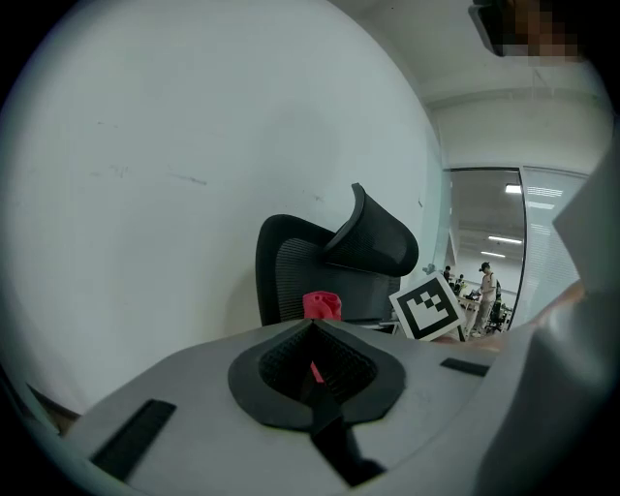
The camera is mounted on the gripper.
- between the spot at (395,253) and the spot at (356,356) which is further from camera
- The spot at (395,253) is more distant.
- Need the closer of the spot at (238,289) and the spot at (277,307) to the camera.
- It looks like the spot at (277,307) is nearer.
- Taking 6.3 inches as the threshold, is the spot at (175,247) beyond it from the camera?
- yes
- Is the spot at (387,237) nearer than 30 inches to the camera or not?
- yes
- From the camera, how far is the spot at (205,284)?
- About 9.5 inches from the camera.
- How far is the spot at (356,356) from the spot at (238,289)?
- Estimated: 11.0 inches.
